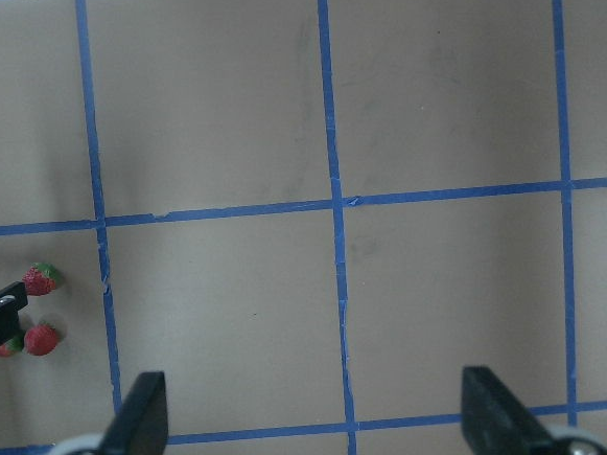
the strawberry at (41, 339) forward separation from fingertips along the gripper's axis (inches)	12.1
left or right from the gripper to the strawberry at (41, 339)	left
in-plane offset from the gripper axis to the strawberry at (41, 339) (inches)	left 9.7, down 4.2
